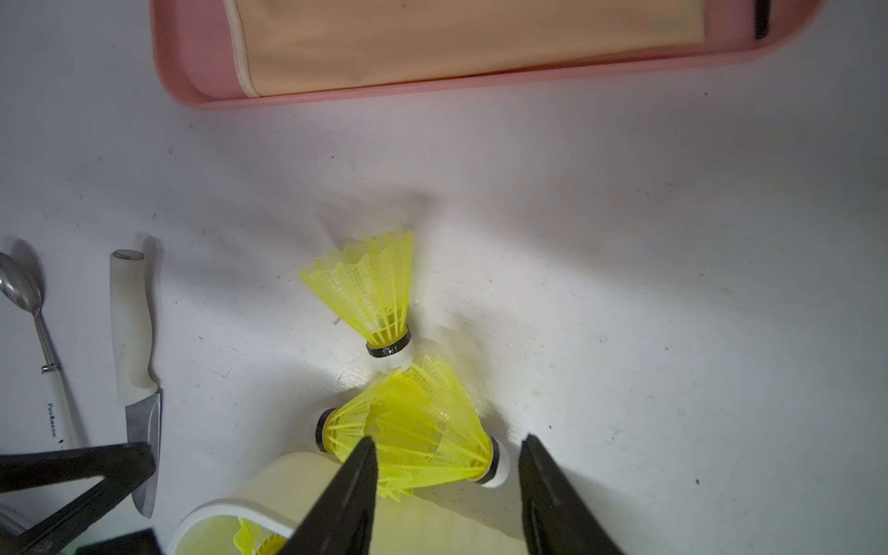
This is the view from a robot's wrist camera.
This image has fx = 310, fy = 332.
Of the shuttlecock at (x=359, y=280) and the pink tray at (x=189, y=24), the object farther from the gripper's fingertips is the pink tray.
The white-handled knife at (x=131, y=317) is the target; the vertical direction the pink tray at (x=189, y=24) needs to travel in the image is down.
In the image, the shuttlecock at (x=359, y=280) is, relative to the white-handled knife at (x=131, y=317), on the right.
